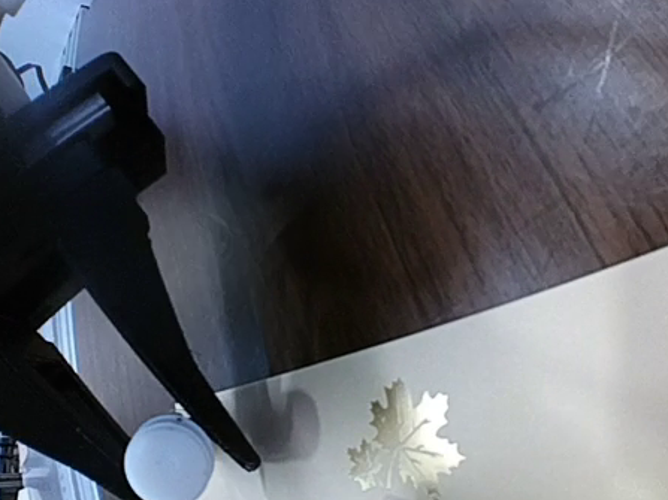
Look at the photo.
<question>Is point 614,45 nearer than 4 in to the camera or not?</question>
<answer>yes</answer>
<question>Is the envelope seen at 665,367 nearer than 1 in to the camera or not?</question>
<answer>no</answer>
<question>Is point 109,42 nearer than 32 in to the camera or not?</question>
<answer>yes</answer>
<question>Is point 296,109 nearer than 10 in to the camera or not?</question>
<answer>yes</answer>
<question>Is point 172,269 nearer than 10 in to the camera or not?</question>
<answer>yes</answer>
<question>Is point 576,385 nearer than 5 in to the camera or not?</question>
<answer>yes</answer>
